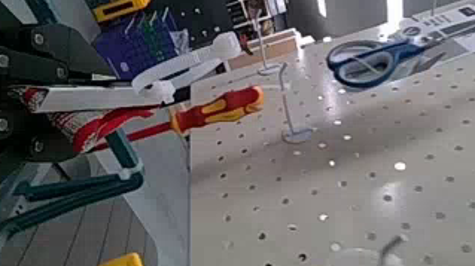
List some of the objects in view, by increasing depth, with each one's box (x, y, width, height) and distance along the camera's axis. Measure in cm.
- shiny metal object: [278, 62, 35, 82]; 38.1 cm
- shiny metal object: [252, 10, 29, 66]; 53.2 cm

